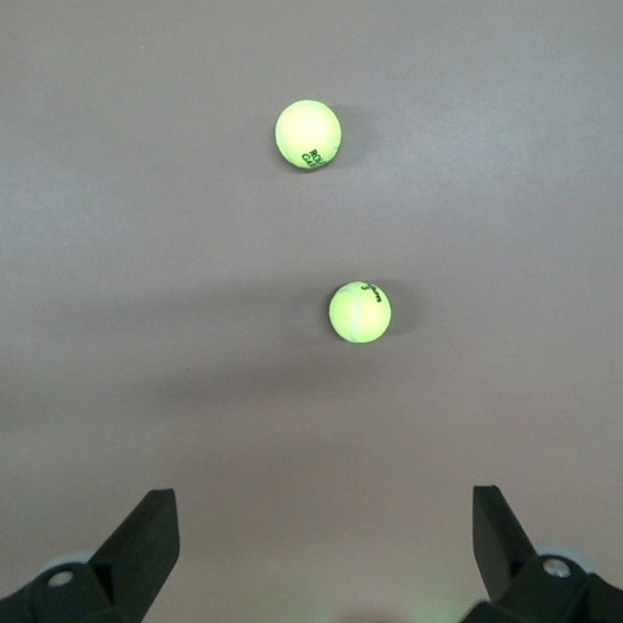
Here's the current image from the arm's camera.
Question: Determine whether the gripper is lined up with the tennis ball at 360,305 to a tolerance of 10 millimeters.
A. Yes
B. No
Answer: B

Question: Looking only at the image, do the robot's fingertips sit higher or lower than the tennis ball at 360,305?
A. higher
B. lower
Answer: B

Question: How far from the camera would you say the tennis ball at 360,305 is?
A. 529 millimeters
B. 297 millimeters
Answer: A

